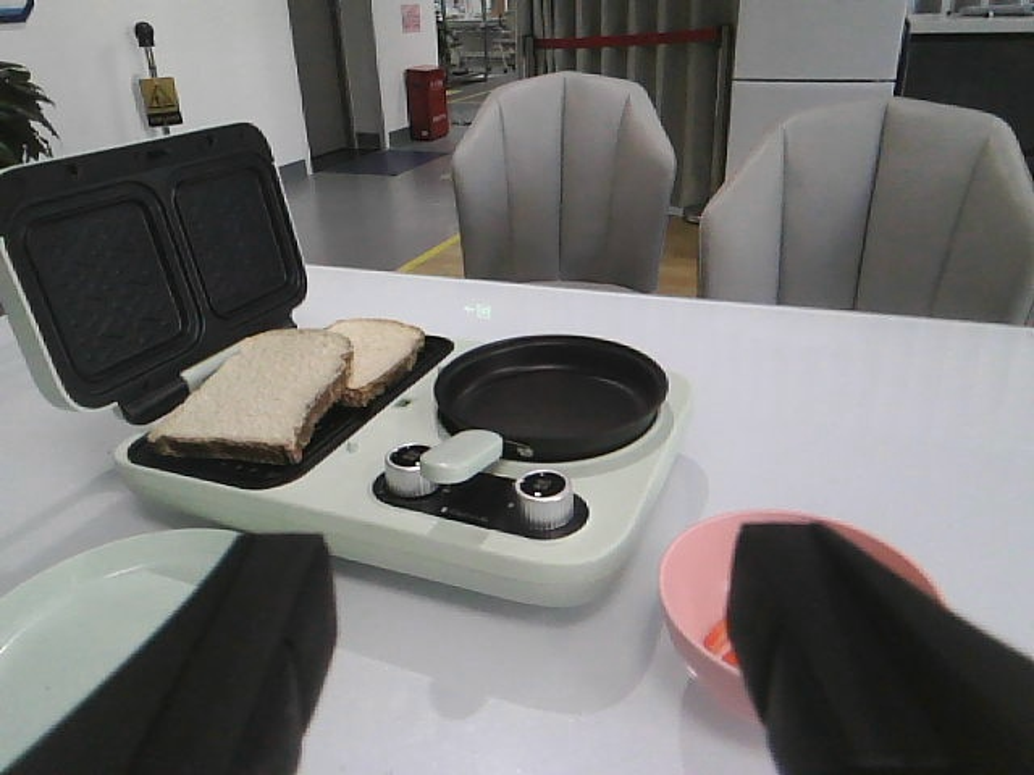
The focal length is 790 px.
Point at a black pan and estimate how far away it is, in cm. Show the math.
Pixel: (561, 396)
Endpoints: (437, 398), (664, 398)
Span in the image = 664 - 437 = 227 px
True span ~ 15.6 cm
Depth = focal length * true span / span in the image = 790 * 15.6 / 227 = 54.3 cm
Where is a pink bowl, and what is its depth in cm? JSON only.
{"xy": [698, 557], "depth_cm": 42.5}
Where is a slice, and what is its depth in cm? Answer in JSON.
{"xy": [256, 410], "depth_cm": 53.5}
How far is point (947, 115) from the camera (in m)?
1.194
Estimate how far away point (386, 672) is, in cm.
42.7
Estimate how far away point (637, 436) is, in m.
0.507
